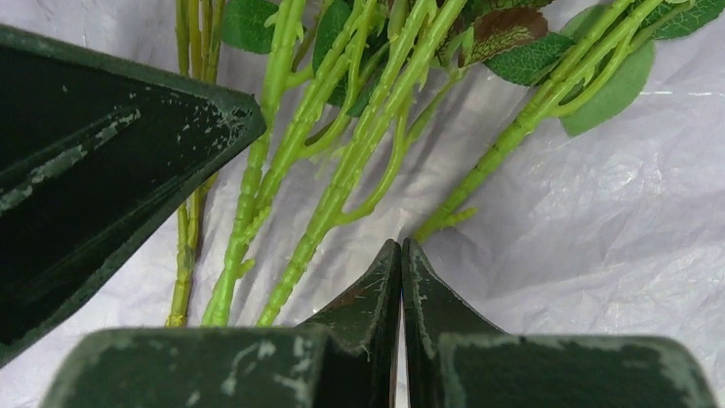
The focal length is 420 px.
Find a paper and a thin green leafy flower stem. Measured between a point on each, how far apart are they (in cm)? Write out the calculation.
Paper: pixel (647, 229), depth ≈ 13.5 cm
Thin green leafy flower stem: pixel (543, 107), depth ≈ 13.0 cm
Gap across the image ≈ 5.2 cm
Depth gap = 13.5 − 13.0 = 0.5 cm
Straight-line distance = √(gap across the image² + depth gap²) = √(5.2² + 0.5²) = 5.2 cm
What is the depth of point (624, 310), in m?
0.137
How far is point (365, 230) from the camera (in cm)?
15.7
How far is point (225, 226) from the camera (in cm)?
17.0
